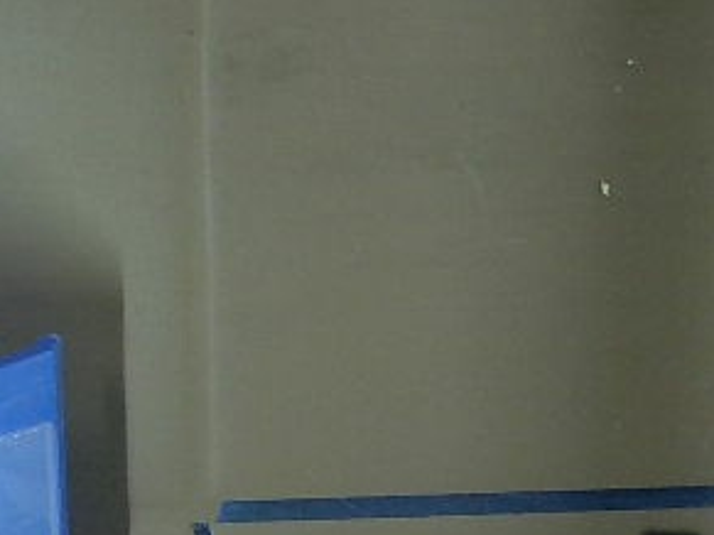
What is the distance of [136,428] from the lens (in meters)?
0.47

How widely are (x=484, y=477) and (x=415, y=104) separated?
0.539ft

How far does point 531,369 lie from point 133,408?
165 mm

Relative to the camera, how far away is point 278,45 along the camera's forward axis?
42.8 cm

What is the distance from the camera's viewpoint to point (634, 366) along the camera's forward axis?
0.49 metres

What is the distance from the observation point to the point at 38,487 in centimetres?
40.3

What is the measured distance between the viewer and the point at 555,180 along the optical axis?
46.3cm

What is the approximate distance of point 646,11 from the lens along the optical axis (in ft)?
1.46

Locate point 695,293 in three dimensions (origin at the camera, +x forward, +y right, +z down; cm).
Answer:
(48.8, 13.6, 0.9)

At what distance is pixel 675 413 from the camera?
504 millimetres

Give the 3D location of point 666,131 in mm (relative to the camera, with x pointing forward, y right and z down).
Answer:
(463, 120, -54)

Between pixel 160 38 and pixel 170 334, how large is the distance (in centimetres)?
12.1

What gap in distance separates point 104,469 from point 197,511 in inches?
1.72

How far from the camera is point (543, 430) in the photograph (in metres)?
0.50

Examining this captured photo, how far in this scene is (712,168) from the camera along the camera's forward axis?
1.544ft

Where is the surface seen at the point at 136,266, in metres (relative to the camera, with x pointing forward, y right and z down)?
(0.448, -0.088, 0.000)

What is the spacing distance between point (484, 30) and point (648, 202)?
0.10 m

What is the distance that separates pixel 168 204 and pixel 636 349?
20.2 cm
